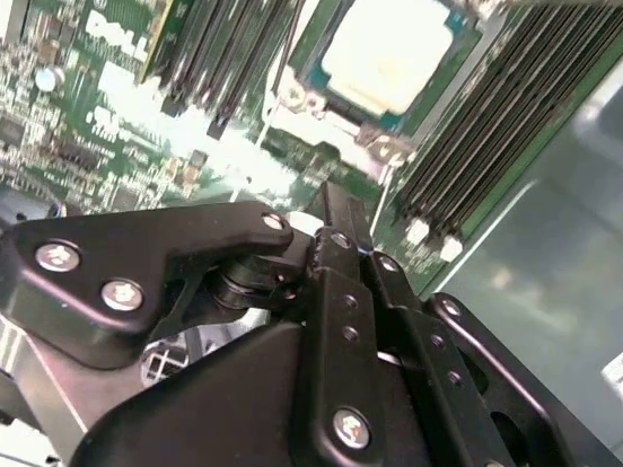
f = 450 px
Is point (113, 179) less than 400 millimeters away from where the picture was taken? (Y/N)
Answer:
Y
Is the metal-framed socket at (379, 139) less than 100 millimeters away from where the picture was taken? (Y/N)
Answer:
N
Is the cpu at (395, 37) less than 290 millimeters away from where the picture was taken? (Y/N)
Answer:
Y
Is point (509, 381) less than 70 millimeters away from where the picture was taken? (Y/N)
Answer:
N
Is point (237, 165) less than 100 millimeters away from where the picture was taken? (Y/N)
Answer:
N
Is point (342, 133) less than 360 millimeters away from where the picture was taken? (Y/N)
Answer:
Y
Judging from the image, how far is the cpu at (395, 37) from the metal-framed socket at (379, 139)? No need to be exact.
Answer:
about 43 millimeters
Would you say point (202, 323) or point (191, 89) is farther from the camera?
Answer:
point (191, 89)
